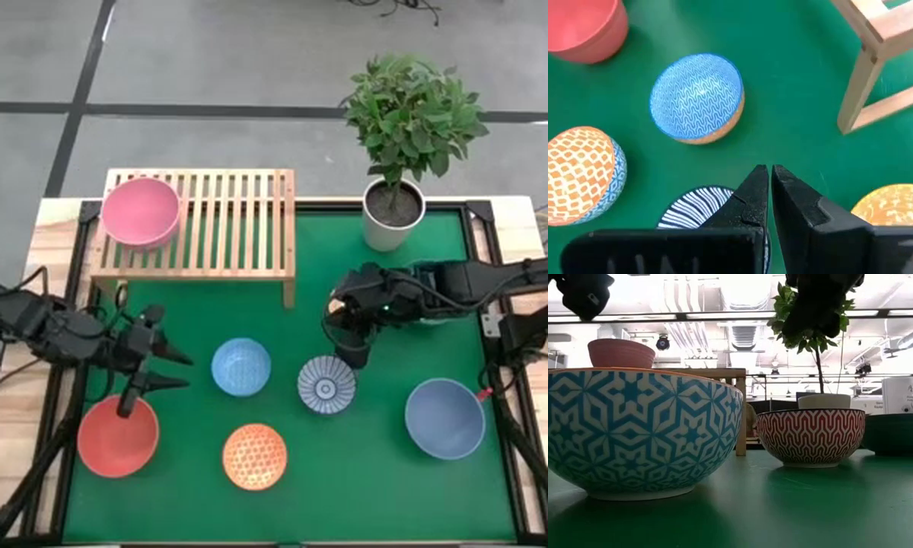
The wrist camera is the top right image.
Which is nearer in depth, the blue-white bowl at (701, 209) or the shelf leg at (858, 90)?

the shelf leg

the depth at the spot at pixel (676, 14)? Roughly is fine.

450 mm

how far the shelf leg at (858, 90) from the blue-white bowl at (701, 209)
Roughly is fine.

186 mm

How much distance separates the camera from the spot at pixel (650, 46)? Roughly is fine.

437 mm

How far from the camera would you say the spot at pixel (671, 147) is? Roughly is fine.

350 mm

Along the viewing direction, how far away is the spot at pixel (798, 200)? Roughly is fine.

72 mm

Could you tell me how far apart the spot at pixel (786, 126) and the spot at pixel (676, 14) really are? Roughly is fine.

297 mm

Are the camera and the spot at pixel (786, 126) more than 400 mm apart?

no

